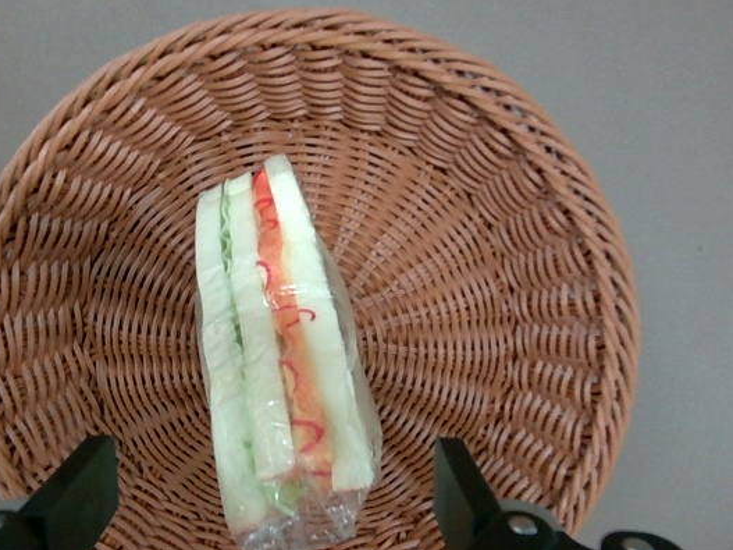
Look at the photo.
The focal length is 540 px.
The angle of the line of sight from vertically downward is 9°.
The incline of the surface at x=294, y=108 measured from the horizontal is 57°.
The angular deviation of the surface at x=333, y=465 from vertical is 70°.
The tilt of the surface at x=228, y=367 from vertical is 50°.
